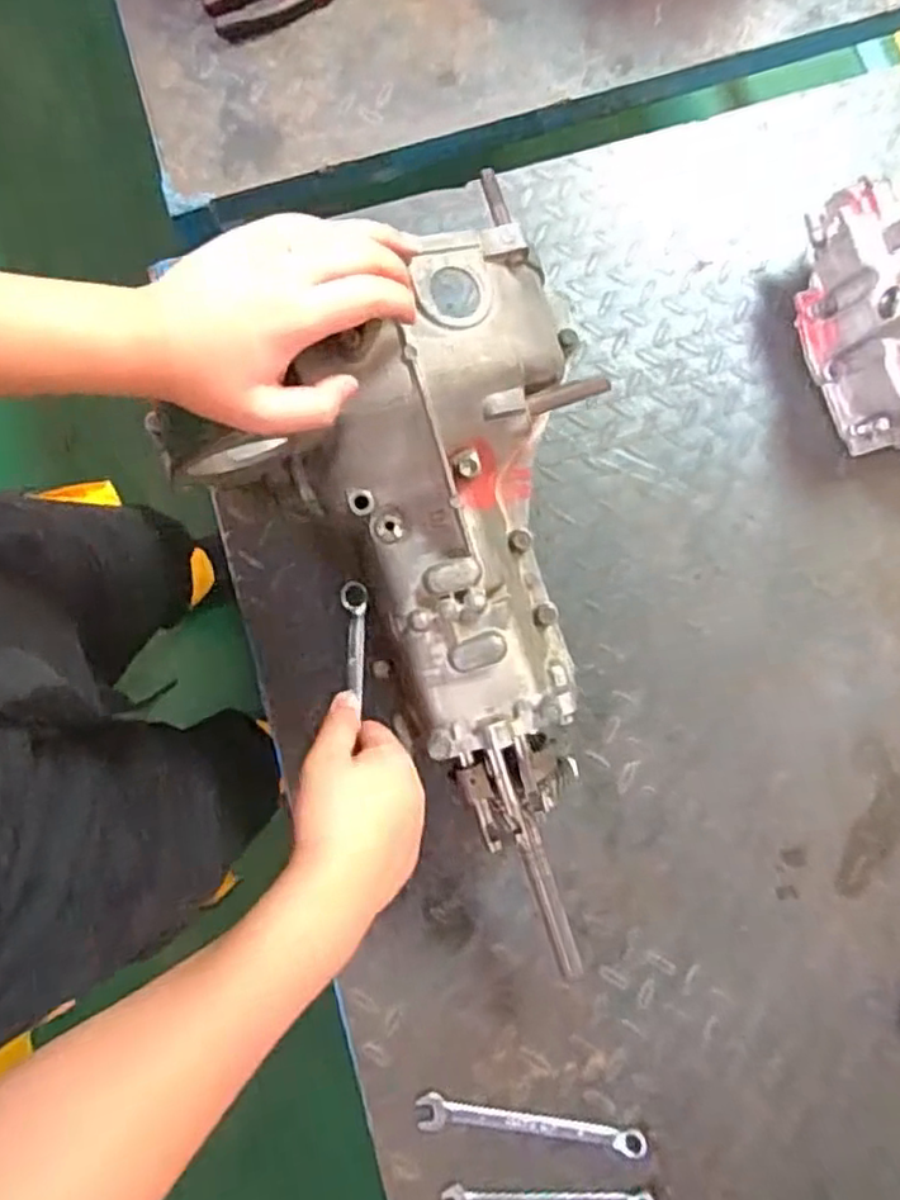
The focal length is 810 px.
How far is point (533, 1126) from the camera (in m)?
0.610
